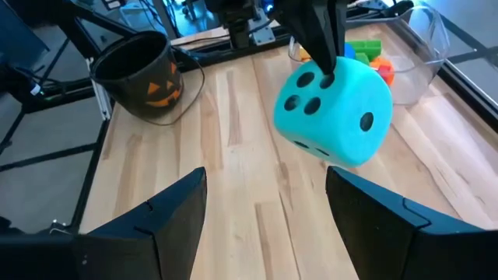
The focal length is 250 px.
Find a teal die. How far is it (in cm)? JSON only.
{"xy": [332, 115], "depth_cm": 20.8}
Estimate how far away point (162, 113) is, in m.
0.57
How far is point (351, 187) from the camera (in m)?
0.09
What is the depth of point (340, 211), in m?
0.09
